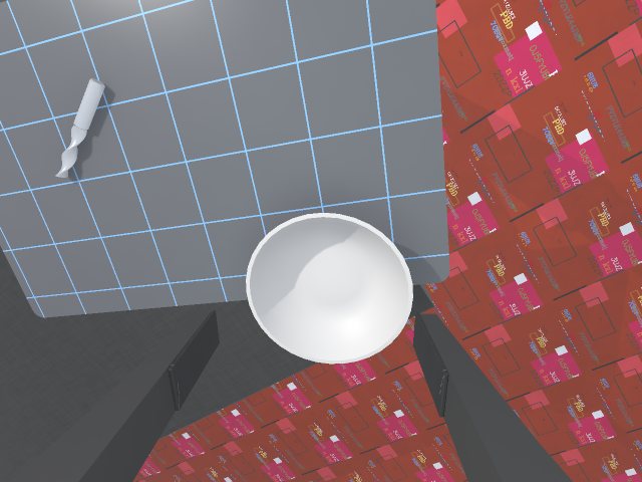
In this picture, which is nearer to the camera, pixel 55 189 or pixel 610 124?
pixel 55 189

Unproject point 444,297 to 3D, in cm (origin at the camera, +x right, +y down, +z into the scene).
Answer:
(41.1, 18.8, 105.8)

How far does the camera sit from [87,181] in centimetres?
26.7

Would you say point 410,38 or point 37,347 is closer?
point 410,38

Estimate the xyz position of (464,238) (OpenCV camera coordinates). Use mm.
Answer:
(444, -8, 985)

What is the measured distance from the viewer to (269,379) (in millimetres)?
310

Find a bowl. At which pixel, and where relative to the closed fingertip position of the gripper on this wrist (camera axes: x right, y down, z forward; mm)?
(329, 288), offset (10, 4, 133)

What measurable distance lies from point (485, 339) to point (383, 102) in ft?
3.607

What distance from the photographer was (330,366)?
121.3cm

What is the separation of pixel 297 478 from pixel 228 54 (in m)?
1.710

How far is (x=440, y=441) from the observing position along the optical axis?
125.6 centimetres

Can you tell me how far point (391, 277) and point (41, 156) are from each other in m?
0.303

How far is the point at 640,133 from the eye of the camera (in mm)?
833

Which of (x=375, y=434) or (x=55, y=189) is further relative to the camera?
(x=375, y=434)

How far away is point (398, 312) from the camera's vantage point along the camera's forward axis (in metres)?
0.237

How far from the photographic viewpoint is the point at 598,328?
101.9 cm

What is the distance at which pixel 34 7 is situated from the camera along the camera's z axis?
22.9 centimetres

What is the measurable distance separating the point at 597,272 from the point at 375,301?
1.061 metres
